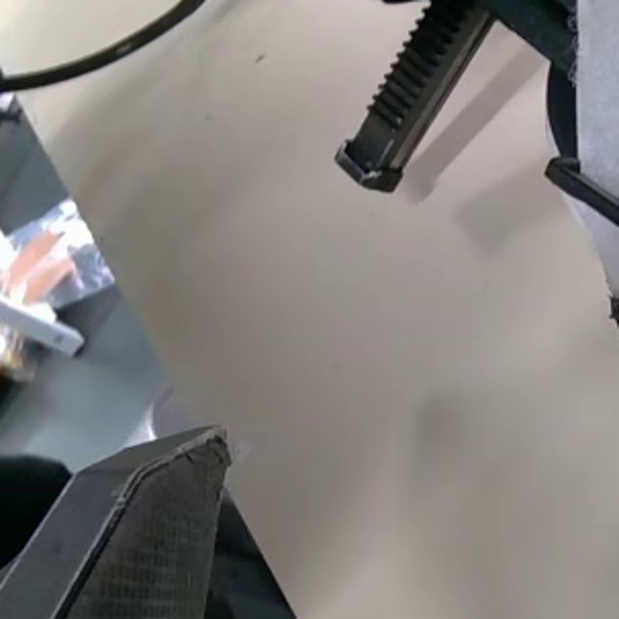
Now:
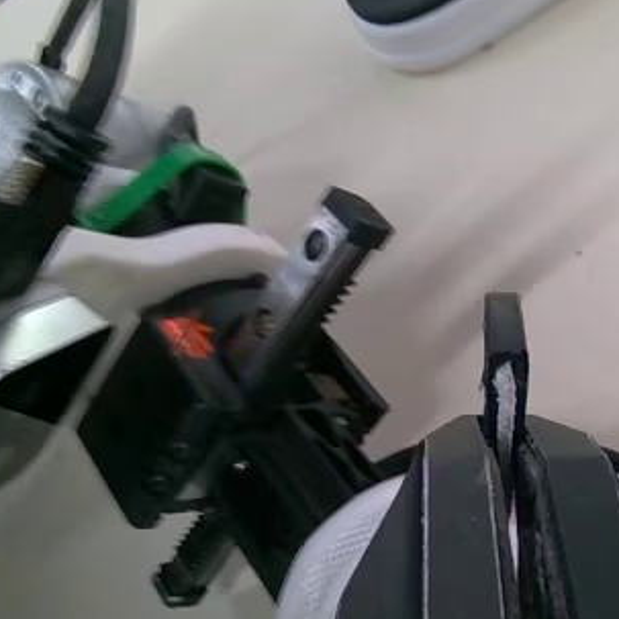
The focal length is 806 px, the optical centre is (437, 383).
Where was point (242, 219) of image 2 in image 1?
out of view
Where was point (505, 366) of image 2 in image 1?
moved
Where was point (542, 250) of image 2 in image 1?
out of view
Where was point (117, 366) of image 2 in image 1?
out of view
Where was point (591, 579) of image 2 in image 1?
on the gripper
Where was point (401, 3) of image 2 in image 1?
out of view
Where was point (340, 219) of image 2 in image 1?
out of view
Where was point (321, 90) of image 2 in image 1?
out of view
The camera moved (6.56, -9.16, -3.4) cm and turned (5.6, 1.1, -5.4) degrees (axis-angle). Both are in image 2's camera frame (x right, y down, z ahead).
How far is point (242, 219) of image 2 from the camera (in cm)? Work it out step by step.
Same point in image 1: out of view, so can't triangulate
Estimated depth ≈ 22.0 cm
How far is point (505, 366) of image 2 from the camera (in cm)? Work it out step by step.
Same point in image 1: it moved, so can't triangulate
Estimated depth ≈ 8.9 cm
